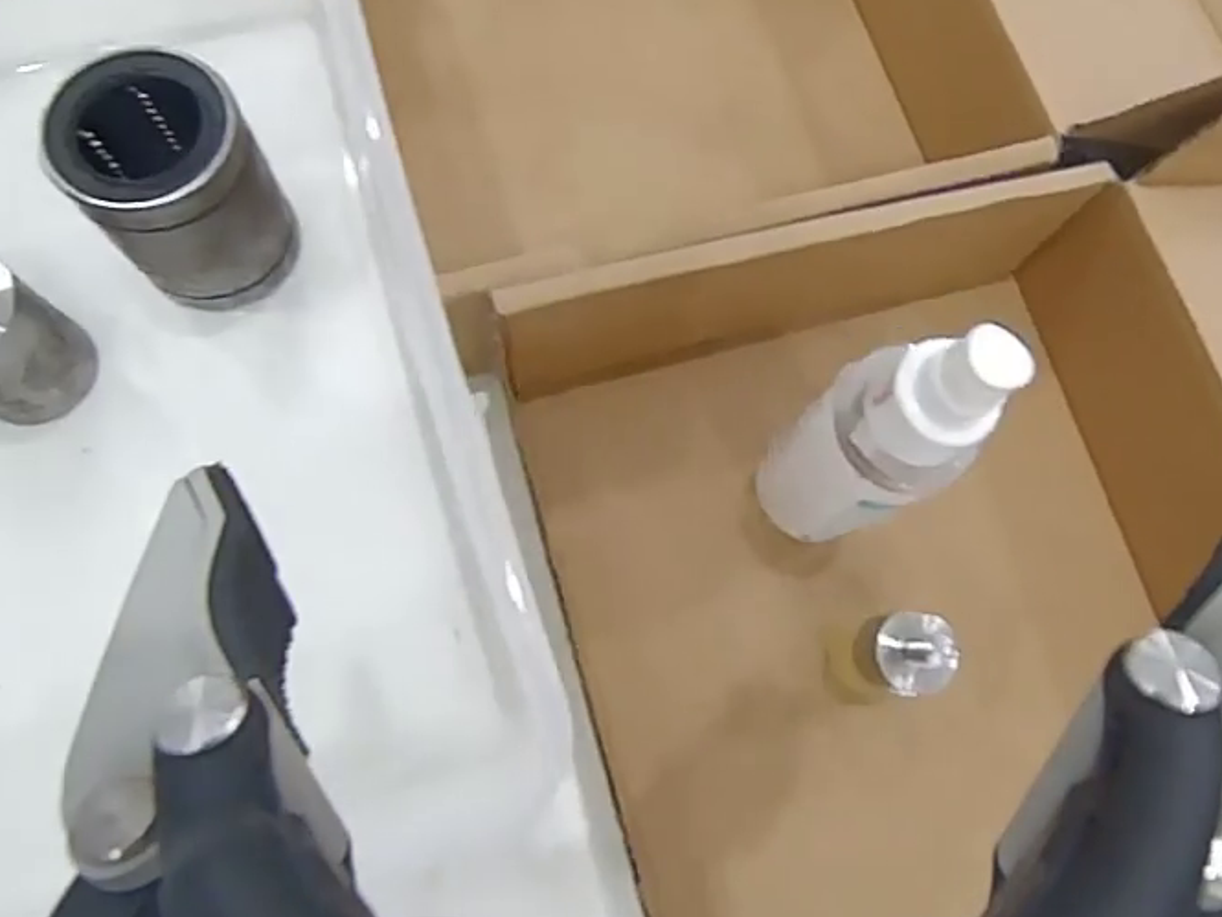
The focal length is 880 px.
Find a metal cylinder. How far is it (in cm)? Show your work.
Position in the image: (146, 140)
Edge pixels: (113, 241), (240, 114)
Apparent size = sqrt((240 - 113)^2 + (241 - 114)^2) = 180 px
True size: about 5.0 cm
Distance = focal length * true size / apparent size = 880 * 5.0 / 180 = 24.4 cm
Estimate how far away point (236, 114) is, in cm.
23.7
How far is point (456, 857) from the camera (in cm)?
25.7
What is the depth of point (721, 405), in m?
0.312
